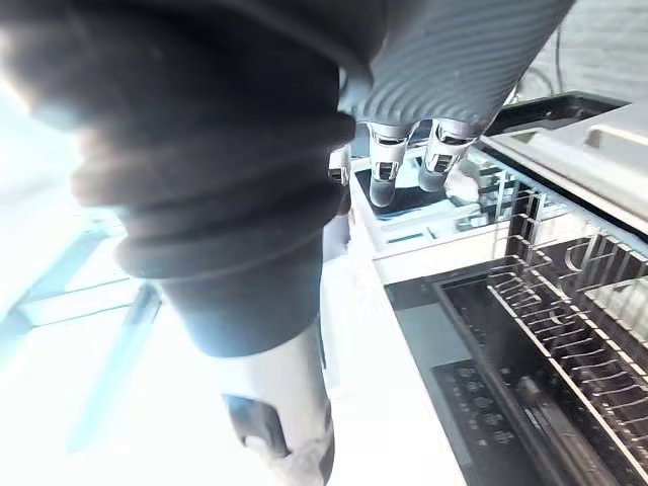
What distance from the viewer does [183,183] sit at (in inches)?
2.00

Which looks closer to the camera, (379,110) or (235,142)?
(235,142)

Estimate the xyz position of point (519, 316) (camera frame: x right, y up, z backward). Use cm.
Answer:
(36.3, -10.9, -54.2)

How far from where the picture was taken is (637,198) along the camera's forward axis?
23.7 cm

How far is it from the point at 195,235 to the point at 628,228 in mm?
298

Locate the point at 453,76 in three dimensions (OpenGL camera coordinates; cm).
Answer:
(3.7, 4.9, -8.3)

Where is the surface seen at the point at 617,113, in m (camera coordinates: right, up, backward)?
(0.330, 0.155, -0.326)

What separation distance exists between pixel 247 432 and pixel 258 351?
0.025 metres

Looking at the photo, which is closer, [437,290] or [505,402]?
[505,402]

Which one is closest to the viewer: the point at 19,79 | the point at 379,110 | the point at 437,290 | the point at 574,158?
the point at 19,79

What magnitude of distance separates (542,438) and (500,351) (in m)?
0.133

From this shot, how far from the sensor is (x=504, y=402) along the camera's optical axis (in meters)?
0.454

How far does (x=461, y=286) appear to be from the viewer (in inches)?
24.99

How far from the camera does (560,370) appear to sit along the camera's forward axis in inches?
18.22

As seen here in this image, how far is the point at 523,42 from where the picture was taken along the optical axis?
73mm

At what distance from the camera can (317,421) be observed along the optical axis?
7.7 cm

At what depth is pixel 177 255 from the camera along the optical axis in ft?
0.182

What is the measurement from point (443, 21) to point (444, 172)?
9.7cm

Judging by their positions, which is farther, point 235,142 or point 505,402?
point 505,402

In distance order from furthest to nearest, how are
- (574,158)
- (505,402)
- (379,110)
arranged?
(505,402) → (574,158) → (379,110)

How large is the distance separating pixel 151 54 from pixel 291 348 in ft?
0.202

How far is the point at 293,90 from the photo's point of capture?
5.2 centimetres

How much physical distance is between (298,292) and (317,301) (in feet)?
0.035
